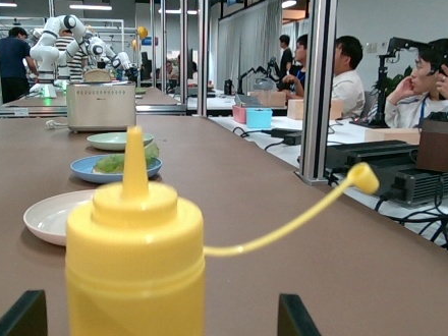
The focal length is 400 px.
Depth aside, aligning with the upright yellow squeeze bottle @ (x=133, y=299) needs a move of 0.012 m left and 0.005 m up.
